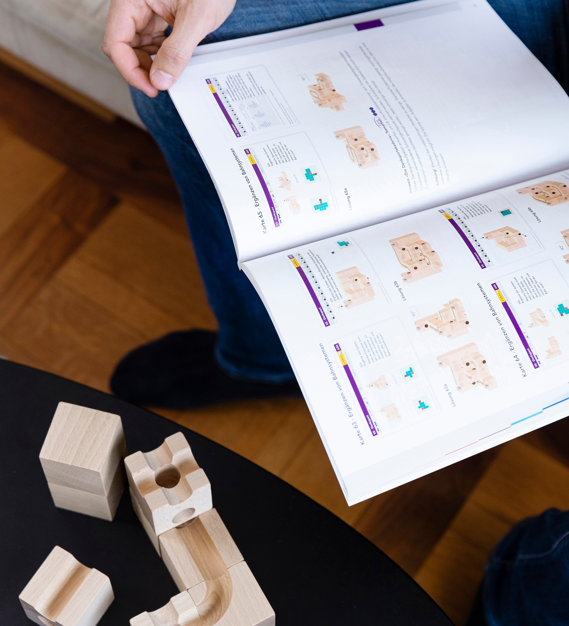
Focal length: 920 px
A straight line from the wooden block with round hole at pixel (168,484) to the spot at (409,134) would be 314 millimeters long.
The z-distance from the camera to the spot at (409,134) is 701 millimeters.
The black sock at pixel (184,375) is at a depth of 1127 millimeters.
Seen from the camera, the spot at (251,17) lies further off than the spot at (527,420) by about 122 millimeters.
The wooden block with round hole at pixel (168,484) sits 629 millimeters from the camera.
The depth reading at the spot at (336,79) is 731 millimeters.
